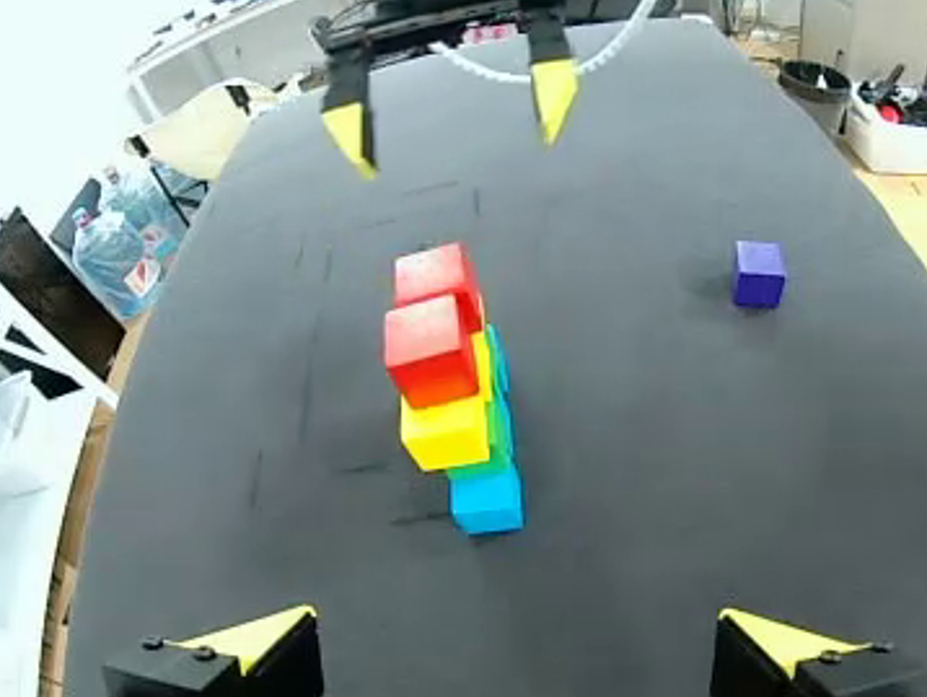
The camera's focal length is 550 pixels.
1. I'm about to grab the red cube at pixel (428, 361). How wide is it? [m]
0.032 m
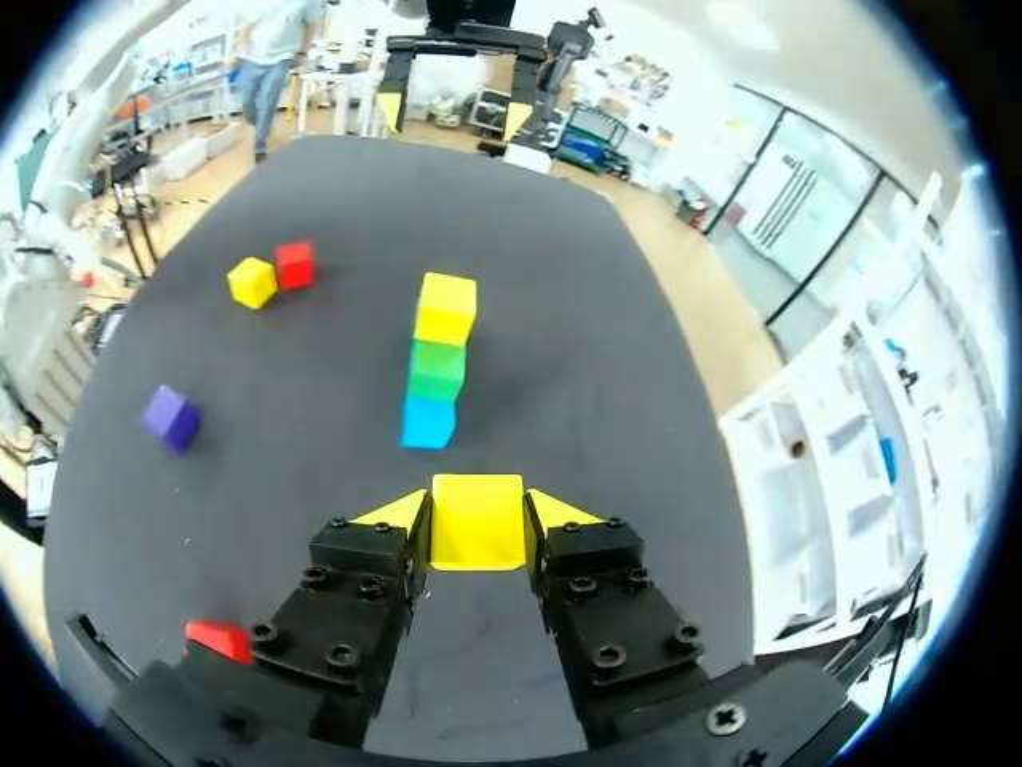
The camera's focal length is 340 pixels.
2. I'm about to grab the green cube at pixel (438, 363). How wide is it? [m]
0.030 m
